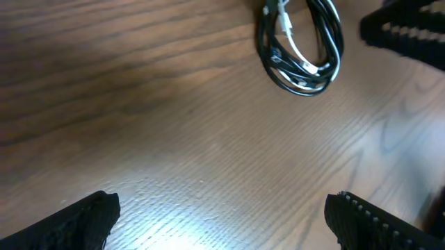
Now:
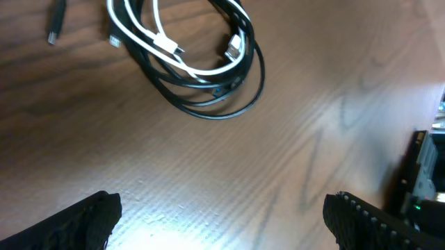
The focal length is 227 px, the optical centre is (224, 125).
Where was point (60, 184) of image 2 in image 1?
[140, 175]
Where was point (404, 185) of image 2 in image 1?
[443, 217]
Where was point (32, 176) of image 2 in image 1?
[120, 166]
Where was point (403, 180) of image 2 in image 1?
[443, 213]
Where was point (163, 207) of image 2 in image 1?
[218, 207]
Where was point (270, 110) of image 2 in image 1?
[315, 127]
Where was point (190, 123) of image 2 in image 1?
[246, 133]
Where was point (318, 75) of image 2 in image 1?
[362, 97]
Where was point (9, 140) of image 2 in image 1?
[107, 133]
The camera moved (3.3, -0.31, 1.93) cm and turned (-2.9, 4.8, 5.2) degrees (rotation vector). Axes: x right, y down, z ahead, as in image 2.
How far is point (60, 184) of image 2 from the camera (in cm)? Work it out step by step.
Same point in image 1: (140, 175)
Lens distortion: small
Without the rotation = (140, 175) rotated by (2.9, -4.8, -5.2) degrees = (123, 173)
Parallax in x = 123 - 60 = 63 px
Pixels from centre = 123 - 224 = -101 px
Depth = (focal length * move right - pixels from centre * move ahead) / parallax = (227 * 3.3 - (-101) * 1.93) / 63 = (749.1 - (-194.93)) / 63 = 944.03 / 63 = 15.0 cm
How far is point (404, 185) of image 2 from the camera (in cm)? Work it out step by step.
Same point in image 1: (443, 217)
Lens distortion: small
Without the rotation = (443, 217) rotated by (2.9, -4.8, -5.2) degrees = (412, 180)
Parallax in x = 412 - 404 = 8 px, too small to triangulate
Depth ~ 39.6 cm
